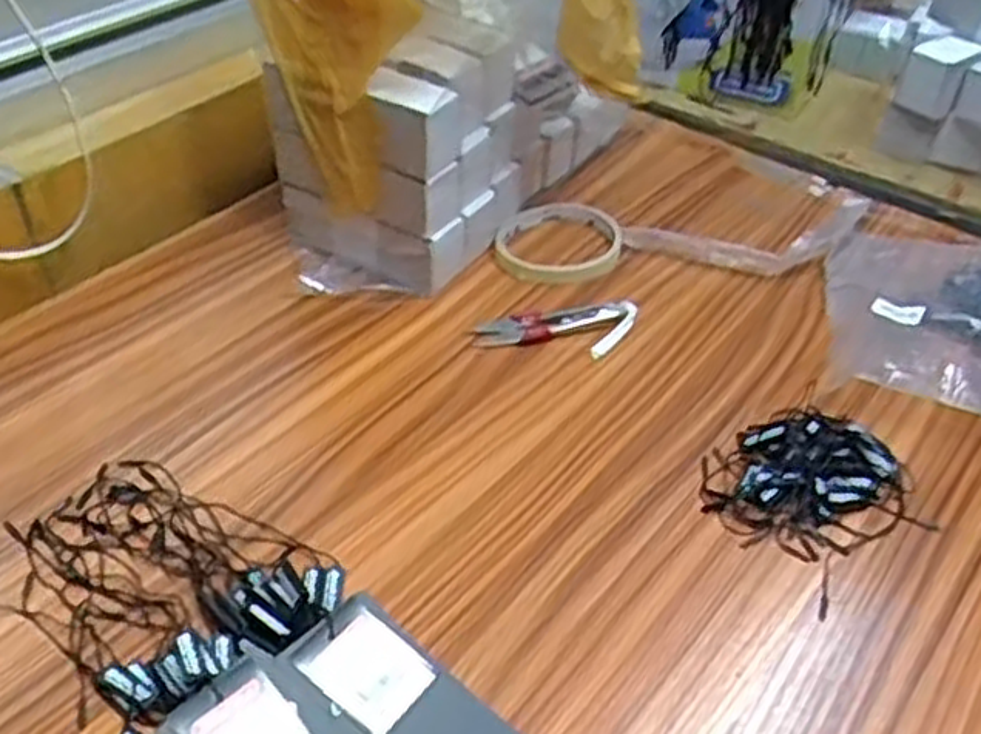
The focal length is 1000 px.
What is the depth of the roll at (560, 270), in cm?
69.4
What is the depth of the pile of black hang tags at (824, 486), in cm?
52.9
